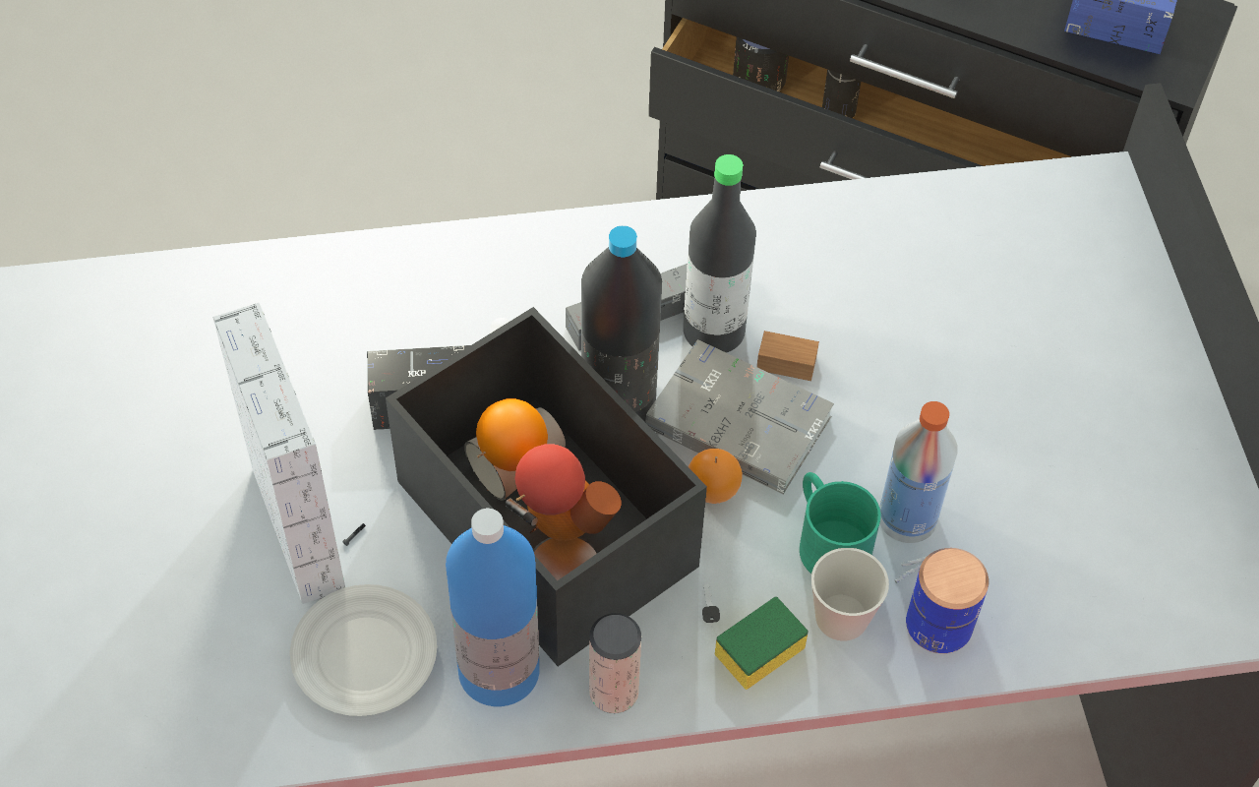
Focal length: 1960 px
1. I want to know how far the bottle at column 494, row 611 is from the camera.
6.3 feet.
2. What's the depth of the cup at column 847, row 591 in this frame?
7.1 feet.
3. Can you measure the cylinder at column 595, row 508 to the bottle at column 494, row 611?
0.7 feet.
